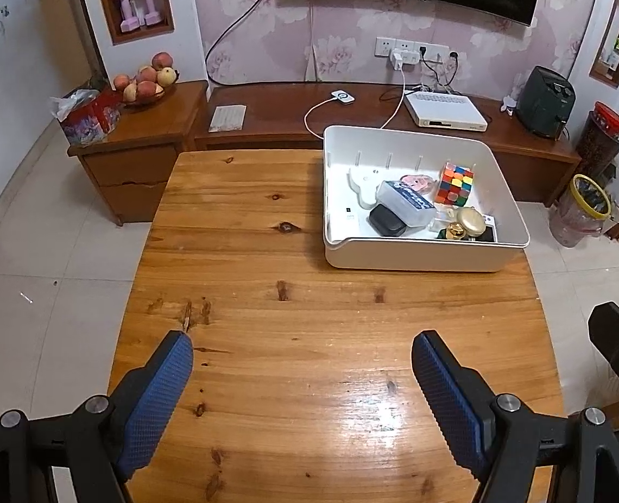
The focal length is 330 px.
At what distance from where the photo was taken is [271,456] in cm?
33.2

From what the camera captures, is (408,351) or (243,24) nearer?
(408,351)

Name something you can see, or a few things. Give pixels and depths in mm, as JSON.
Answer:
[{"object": "wooden table", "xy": [298, 372], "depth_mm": 392}, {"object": "white bin", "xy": [423, 258], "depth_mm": 440}, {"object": "colour cube", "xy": [456, 184], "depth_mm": 509}, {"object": "black case", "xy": [388, 220], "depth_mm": 498}, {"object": "gold round tin", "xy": [472, 220], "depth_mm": 479}]

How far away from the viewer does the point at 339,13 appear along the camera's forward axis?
106.2 cm

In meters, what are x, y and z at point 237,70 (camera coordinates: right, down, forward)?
(-0.309, -0.783, 1.268)

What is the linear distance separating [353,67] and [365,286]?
117.3cm

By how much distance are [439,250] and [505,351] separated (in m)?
0.182

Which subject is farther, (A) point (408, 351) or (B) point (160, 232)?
(B) point (160, 232)

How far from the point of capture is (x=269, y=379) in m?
0.386

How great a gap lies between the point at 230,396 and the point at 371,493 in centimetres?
20.8

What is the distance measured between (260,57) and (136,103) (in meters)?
0.549

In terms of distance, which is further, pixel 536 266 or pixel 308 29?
pixel 536 266

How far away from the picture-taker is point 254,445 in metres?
0.338

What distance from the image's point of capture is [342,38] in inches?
45.56

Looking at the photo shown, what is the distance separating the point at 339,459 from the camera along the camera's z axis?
0.331 meters

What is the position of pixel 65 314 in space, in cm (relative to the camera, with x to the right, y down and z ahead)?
(-97.9, 25.8, 106.7)

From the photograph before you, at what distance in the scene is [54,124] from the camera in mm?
1761

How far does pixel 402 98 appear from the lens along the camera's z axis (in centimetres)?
127.1
